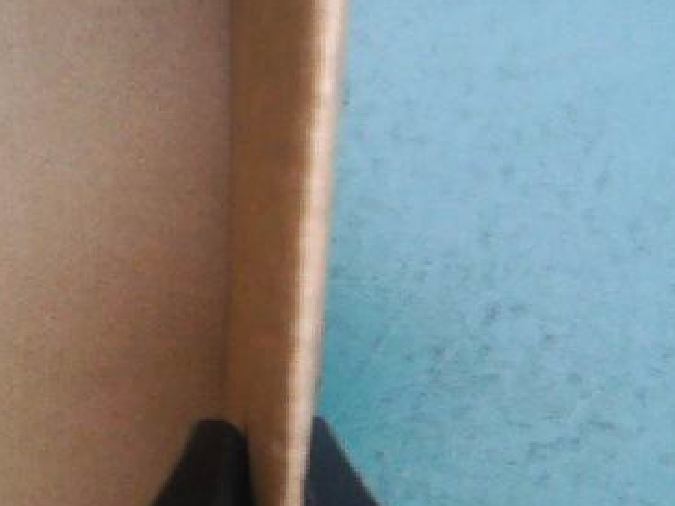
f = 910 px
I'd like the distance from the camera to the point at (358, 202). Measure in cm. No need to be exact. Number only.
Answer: 20
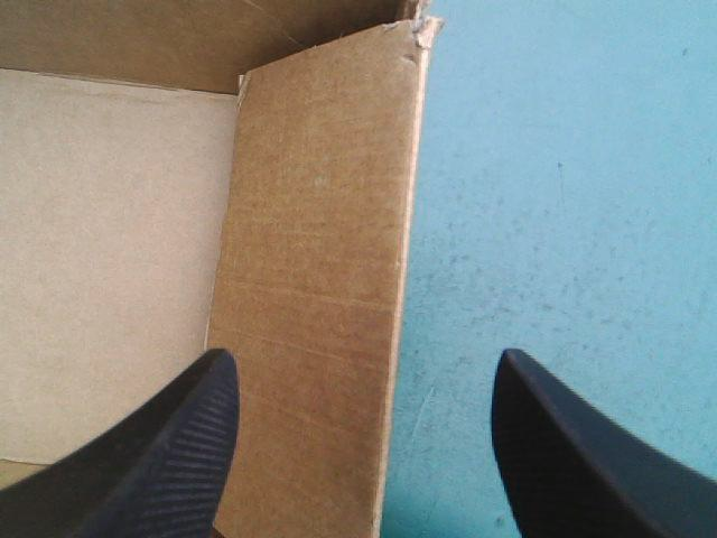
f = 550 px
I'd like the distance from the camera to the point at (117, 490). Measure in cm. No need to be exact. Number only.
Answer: 7
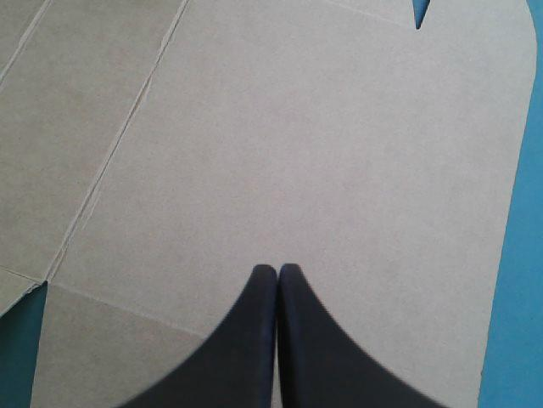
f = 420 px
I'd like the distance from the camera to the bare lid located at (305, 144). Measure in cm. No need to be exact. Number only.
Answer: 31
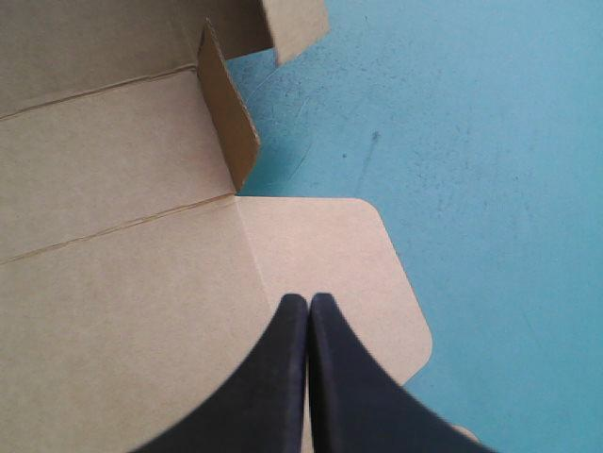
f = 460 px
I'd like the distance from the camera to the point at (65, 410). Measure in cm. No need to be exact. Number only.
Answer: 29
